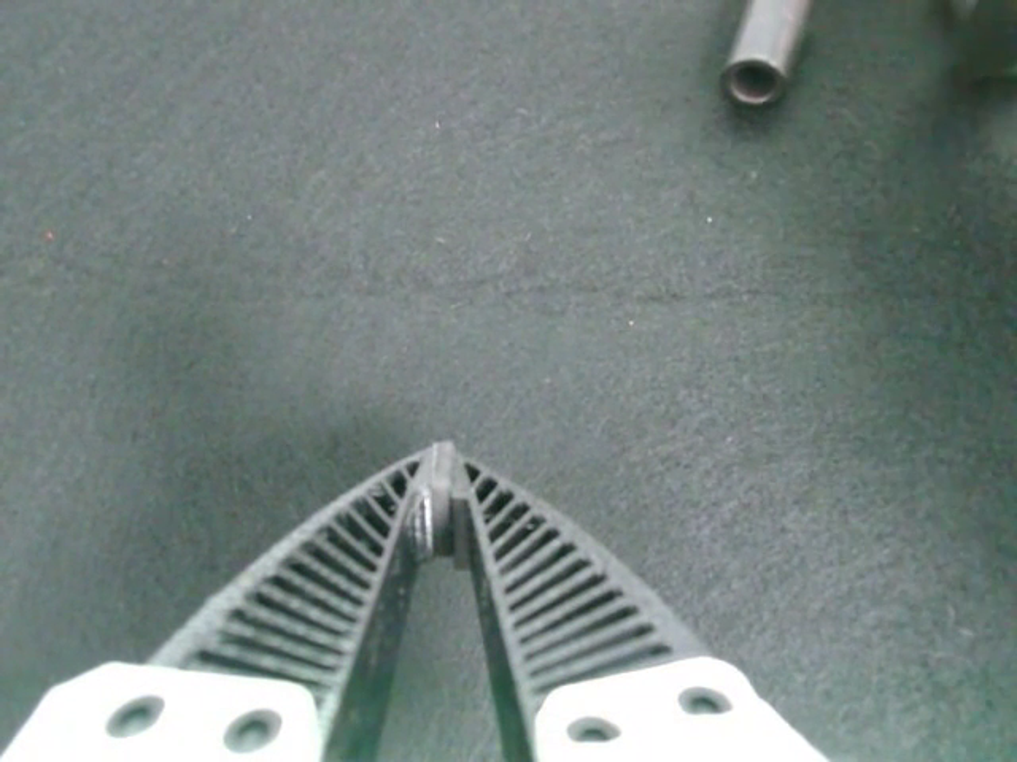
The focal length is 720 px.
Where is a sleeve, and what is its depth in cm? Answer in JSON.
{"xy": [768, 57], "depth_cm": 18.1}
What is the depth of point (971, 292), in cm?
16.7
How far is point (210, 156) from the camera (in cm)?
21.3
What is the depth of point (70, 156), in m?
0.221
